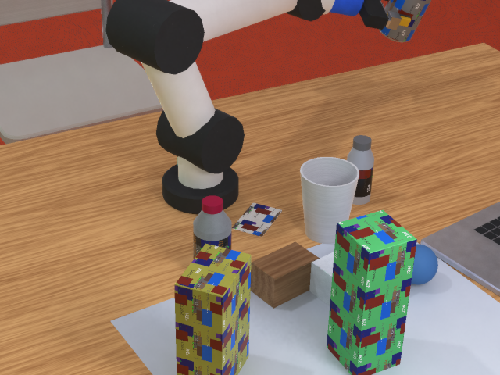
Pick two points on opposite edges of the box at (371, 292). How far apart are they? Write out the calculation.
Actual size ≈ 9.9 cm
Opposite edges: (331, 289), (409, 296)
Apparent size = √((409 - 331)² + (296 - 289)²) = 78 px
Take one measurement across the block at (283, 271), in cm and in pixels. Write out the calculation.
Actual size ≈ 7.2 cm
Opposite edges: (273, 252), (296, 296)
Apparent size = √((296 - 273)² + (296 - 252)²) = 50 px
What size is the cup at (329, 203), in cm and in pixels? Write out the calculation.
Actual size ≈ 13.6 cm
Opposite edges: (329, 157), (329, 243)
Apparent size = 243 - 157 = 86 px
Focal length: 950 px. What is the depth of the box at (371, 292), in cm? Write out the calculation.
Depth = focal length · actual size / apparent size = 950 · 9.9 / 78 = 120.6 cm
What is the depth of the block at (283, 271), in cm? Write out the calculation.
Depth = focal length · actual size / apparent size = 950 · 7.2 / 50 = 136.8 cm
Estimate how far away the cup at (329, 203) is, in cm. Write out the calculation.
Depth = focal length · actual size / apparent size = 950 · 13.6 / 86 = 150.2 cm
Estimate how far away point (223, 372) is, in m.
1.170
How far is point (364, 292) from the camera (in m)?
1.157
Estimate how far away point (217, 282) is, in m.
1.127
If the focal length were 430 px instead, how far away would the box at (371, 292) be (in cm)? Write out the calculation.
Depth = focal length · actual size / apparent size = 430 · 9.9 / 78 = 54.6 cm
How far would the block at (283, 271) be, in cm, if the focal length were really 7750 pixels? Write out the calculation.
Depth = focal length · actual size / apparent size = 7750 · 7.2 / 50 = 1116.0 cm
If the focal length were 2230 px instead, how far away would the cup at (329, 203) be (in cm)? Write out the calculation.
Depth = focal length · actual size / apparent size = 2230 · 13.6 / 86 = 352.7 cm
